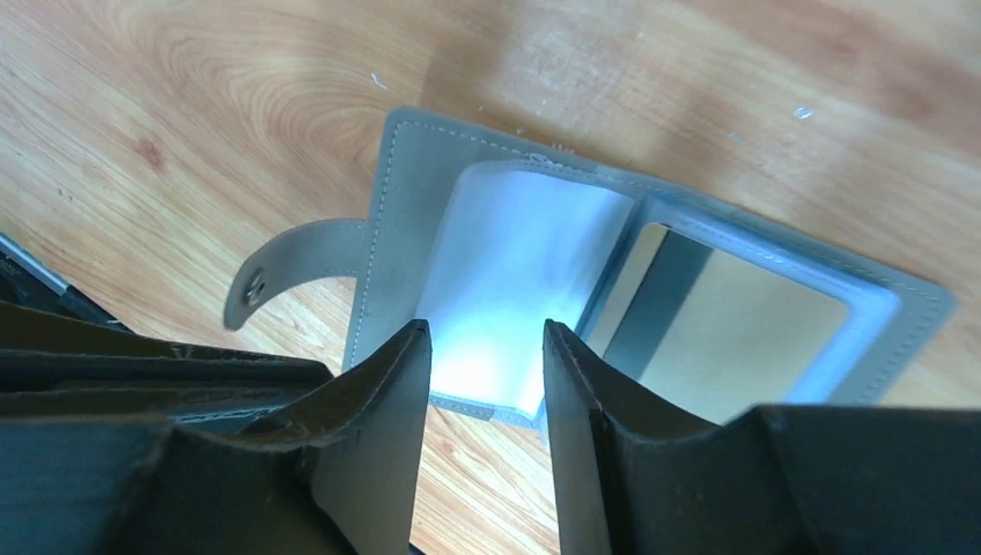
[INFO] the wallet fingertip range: 3.4 cm
